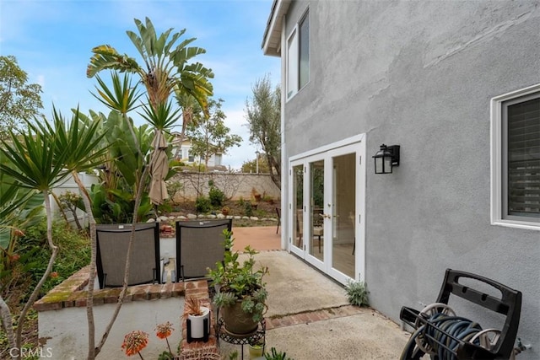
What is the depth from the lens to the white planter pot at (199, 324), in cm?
240.6
